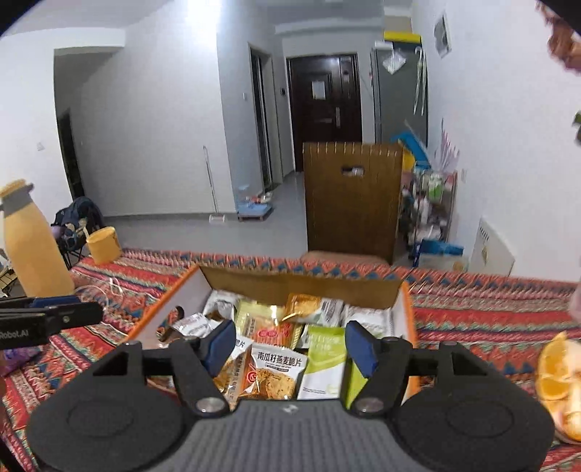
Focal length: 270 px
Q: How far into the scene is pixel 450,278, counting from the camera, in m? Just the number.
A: 0.45
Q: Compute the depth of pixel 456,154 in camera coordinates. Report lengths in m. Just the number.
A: 1.47
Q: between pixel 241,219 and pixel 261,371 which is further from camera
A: pixel 241,219
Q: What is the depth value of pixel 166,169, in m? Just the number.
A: 2.76
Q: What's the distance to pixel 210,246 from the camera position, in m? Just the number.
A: 2.35
